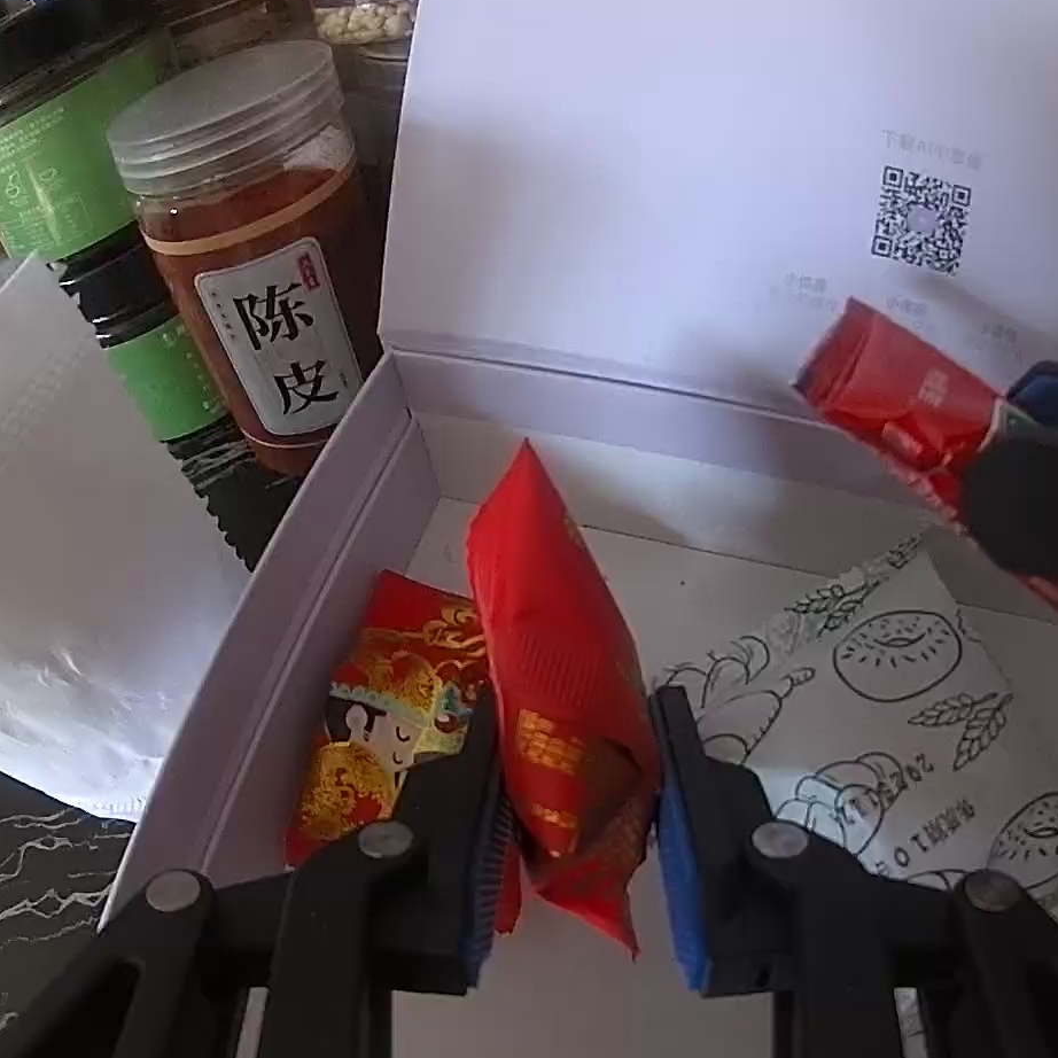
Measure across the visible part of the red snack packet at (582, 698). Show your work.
Actual size ~ 2.1 cm
Opposite edges: (498, 713), (643, 688)
Size in the image = sqrt((643 - 498)**2 + (713 - 688)**2) = 147 px
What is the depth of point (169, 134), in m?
0.120
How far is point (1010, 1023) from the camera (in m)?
0.043
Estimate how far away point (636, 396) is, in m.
0.150
